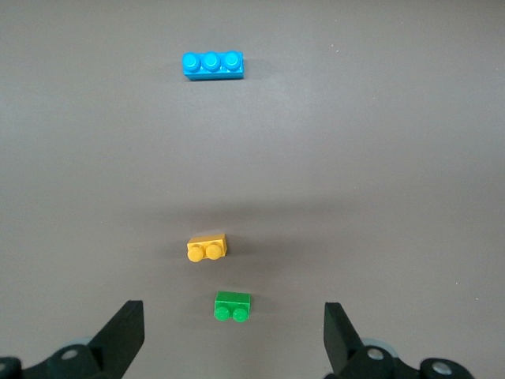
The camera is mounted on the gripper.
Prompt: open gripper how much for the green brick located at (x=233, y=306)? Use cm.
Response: 4.5 cm

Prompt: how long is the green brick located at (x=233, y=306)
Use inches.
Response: 2.5 in

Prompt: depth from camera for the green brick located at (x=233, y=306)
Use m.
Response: 0.538 m

